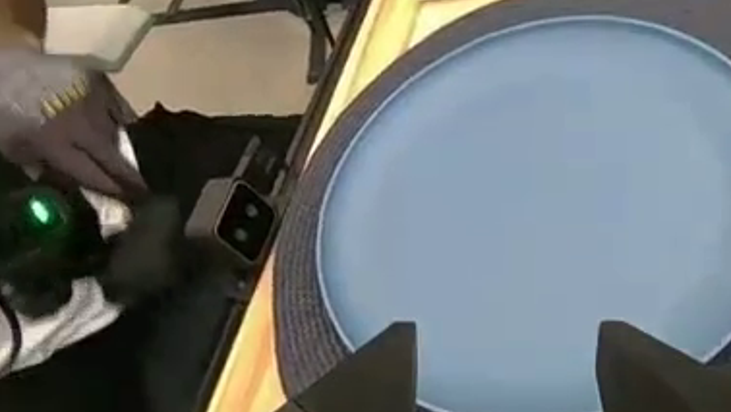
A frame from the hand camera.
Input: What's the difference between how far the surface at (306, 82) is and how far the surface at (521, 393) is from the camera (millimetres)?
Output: 1633 millimeters
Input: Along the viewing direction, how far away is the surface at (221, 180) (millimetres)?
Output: 419 millimeters
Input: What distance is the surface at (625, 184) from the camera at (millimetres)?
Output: 338 millimeters
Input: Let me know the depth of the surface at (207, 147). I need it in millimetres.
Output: 854 millimeters
